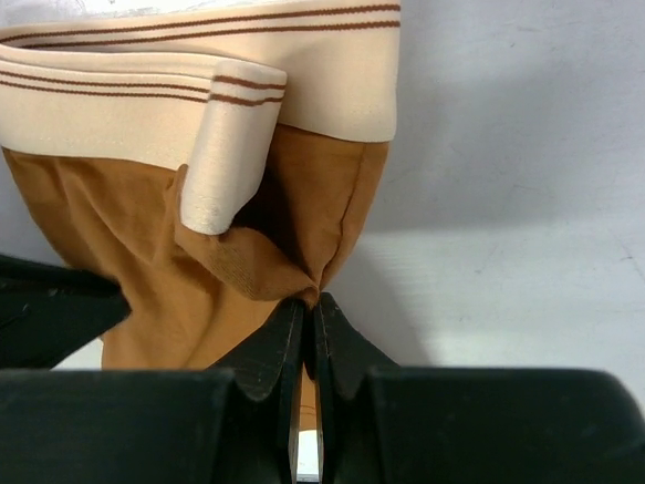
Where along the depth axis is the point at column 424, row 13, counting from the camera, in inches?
About 5.2 in from the camera.
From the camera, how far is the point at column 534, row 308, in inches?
The camera is 7.2 in from the point at column 534, row 308.
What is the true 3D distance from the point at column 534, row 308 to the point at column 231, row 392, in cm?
They're about 17.3 cm apart.
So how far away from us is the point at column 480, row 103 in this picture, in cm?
14.4 cm.
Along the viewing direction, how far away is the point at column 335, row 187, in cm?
Approximately 15.1 cm.
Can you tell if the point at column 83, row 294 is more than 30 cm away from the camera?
Nope.
